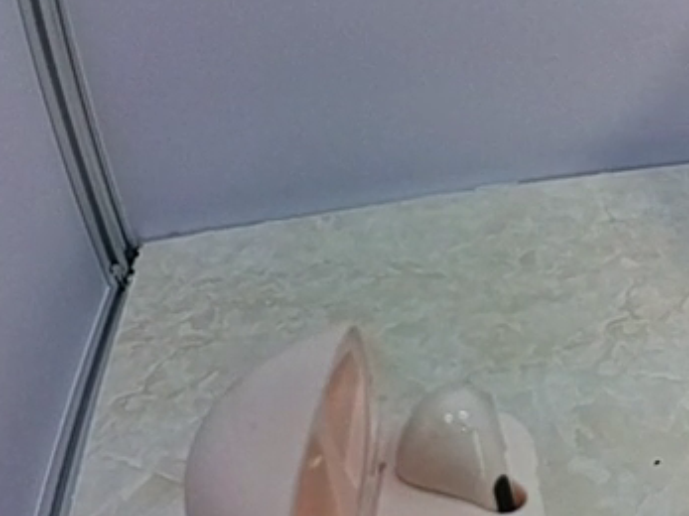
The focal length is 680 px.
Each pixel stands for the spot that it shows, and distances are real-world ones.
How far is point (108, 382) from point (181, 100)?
10.24 inches

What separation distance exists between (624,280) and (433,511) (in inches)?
17.88

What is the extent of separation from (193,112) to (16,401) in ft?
0.979

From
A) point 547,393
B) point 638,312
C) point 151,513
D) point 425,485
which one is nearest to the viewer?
point 425,485

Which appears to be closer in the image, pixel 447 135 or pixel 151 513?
pixel 151 513

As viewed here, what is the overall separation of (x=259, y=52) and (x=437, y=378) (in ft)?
1.062

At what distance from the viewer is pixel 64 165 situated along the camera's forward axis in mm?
582

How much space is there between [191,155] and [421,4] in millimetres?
250

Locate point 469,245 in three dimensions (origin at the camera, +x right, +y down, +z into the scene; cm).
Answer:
(10.3, -1.1, 55.0)

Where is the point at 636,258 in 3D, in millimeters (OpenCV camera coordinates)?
(229, 0, 499)

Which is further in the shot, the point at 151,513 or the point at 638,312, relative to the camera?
the point at 638,312

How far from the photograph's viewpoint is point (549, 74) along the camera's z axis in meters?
0.591

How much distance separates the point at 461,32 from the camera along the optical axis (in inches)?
22.36

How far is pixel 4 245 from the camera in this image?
458mm

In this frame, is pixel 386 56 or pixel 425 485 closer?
pixel 425 485

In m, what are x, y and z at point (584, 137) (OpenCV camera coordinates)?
(0.233, -0.119, 0.625)

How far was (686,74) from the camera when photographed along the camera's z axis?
59.0 cm

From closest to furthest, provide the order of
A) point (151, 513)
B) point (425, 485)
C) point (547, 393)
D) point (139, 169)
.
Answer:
point (425, 485) → point (151, 513) → point (547, 393) → point (139, 169)

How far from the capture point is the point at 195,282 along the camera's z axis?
0.565 m

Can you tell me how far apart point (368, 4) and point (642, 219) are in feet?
0.990

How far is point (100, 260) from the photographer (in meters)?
0.637

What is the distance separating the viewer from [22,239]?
1.603 ft

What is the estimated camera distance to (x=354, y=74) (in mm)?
586
